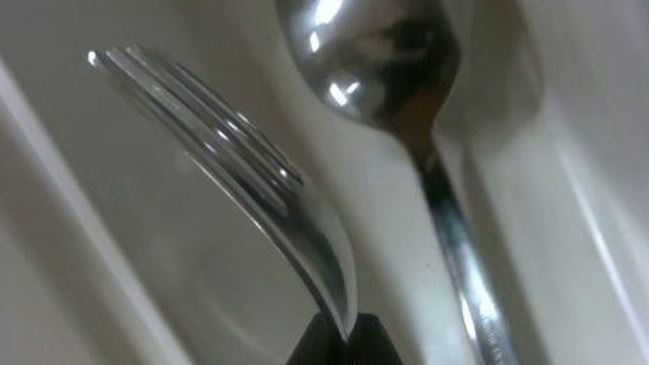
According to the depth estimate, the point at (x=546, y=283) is 114 mm from the camera.
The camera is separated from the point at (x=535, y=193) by 107 mm.
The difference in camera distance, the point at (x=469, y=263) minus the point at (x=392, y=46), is 29 mm.
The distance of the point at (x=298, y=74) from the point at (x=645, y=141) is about 80 mm.
